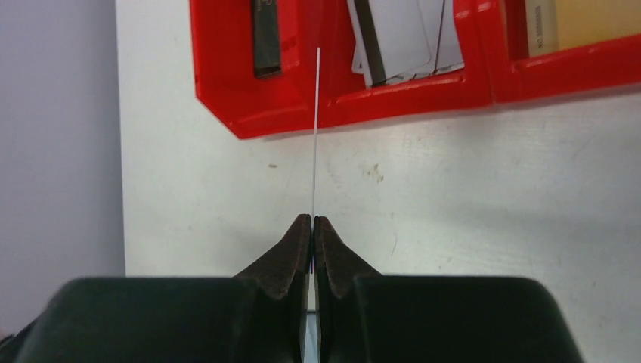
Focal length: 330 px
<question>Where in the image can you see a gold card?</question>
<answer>x=582, y=19</answer>
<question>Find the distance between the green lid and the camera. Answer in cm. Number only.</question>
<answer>not found</answer>
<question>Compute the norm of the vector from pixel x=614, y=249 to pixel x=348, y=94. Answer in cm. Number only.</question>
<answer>19.3</answer>
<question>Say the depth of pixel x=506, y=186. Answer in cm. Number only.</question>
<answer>22.5</answer>
